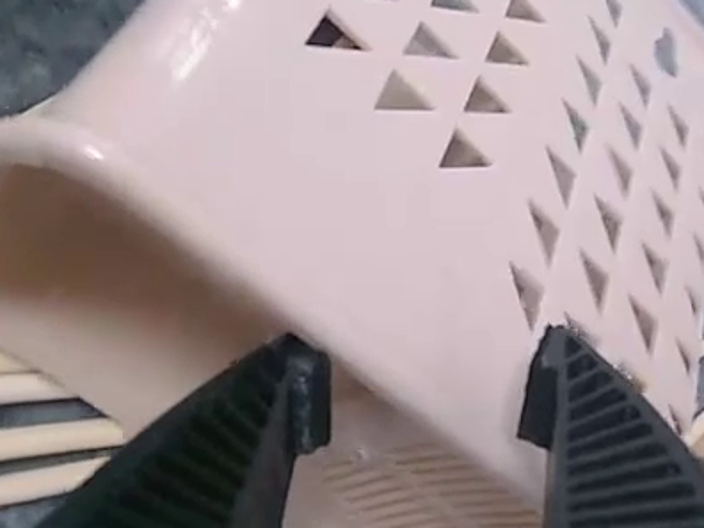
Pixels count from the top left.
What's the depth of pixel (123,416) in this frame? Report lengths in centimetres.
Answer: 17.5
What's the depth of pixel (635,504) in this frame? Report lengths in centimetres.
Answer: 9.2
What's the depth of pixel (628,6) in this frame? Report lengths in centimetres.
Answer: 24.2
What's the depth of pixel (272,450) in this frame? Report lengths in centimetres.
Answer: 10.8
